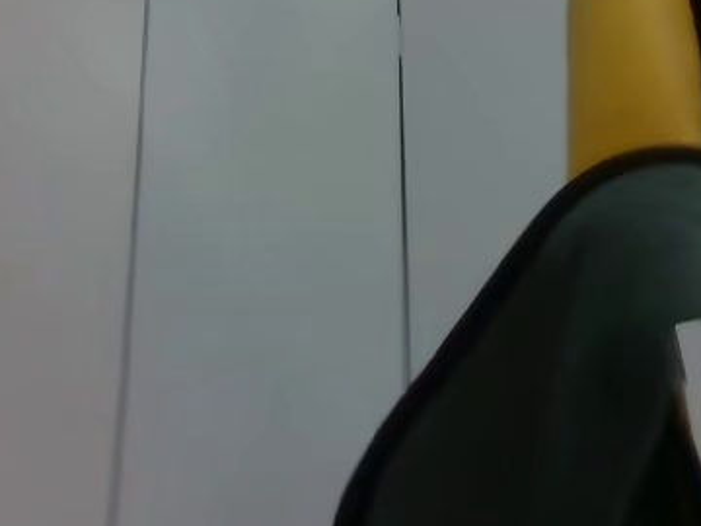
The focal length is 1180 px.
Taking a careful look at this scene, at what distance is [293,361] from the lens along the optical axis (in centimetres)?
75.0

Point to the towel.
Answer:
[604,505]

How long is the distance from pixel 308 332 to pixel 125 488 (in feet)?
0.726

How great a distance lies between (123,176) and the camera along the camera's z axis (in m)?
0.617

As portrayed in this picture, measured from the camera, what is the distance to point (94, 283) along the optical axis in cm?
57.9

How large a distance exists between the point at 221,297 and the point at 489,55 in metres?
0.457

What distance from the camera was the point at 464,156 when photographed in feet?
3.301

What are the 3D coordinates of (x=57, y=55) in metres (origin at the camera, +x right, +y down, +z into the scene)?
(-0.145, -0.103, 0.579)

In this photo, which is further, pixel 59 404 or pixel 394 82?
pixel 394 82

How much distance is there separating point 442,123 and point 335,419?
0.333 meters

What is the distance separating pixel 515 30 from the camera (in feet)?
3.445

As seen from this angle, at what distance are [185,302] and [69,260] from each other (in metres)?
0.101

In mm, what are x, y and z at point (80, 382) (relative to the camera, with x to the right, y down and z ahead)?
(-127, 56, 557)

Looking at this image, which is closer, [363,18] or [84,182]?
[84,182]

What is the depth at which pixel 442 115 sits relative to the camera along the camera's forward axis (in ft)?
3.359

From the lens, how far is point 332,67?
89.1cm

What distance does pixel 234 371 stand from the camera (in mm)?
685
